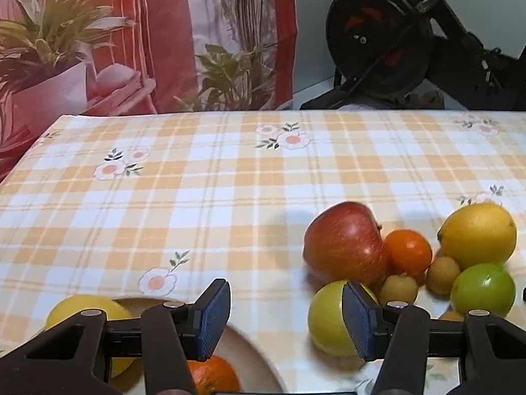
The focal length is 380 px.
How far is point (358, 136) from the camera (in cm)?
43.7
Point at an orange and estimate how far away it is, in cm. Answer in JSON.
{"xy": [408, 248], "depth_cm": 26.5}
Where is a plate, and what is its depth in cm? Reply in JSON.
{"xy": [254, 370], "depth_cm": 20.7}
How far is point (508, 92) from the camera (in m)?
1.045
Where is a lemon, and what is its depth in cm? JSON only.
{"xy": [481, 232], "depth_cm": 25.0}
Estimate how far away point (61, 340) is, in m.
0.077
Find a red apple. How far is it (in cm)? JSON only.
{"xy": [344, 245], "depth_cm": 23.9}
